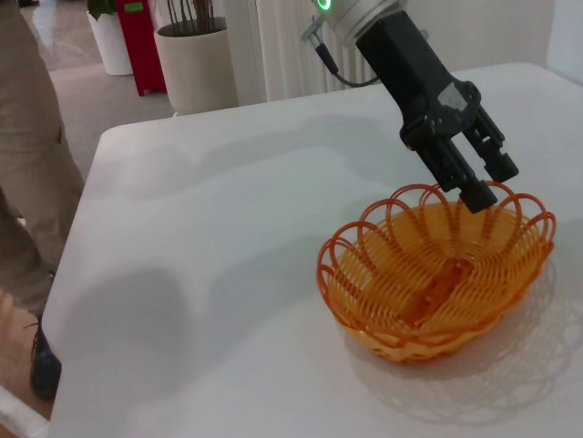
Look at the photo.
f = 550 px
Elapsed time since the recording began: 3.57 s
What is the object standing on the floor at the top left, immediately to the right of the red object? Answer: It is a large, light-coloured plant pot.
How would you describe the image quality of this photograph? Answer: The image is somewhat soft and grainy, with muted indoor lighting.
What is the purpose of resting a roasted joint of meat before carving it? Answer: Resting the meat allows its juices to redistribute, so that fewer are lost when it is carved.
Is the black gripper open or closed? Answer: It appears partly open.
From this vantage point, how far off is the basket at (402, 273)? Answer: 37.7 cm
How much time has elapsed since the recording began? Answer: The elapsed time since the recording began is 3.57 seconds.
